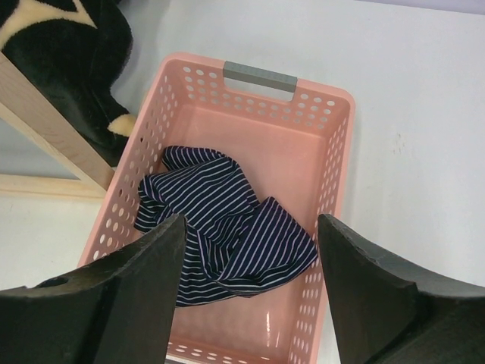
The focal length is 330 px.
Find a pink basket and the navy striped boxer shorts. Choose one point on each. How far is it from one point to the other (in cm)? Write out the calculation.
Pink basket: pixel (336, 144), depth ≈ 35.8 cm
Navy striped boxer shorts: pixel (226, 243), depth ≈ 31.8 cm
Difference in the image plane ≈ 15.4 cm
Depth difference = 35.8 - 31.8 = 4.0 cm
Straight-line distance = √(difference in the image plane² + depth difference²) = √(15.4² + 4.0²) = 15.9 cm
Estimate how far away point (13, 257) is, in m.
0.349
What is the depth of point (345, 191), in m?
0.395
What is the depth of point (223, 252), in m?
0.317
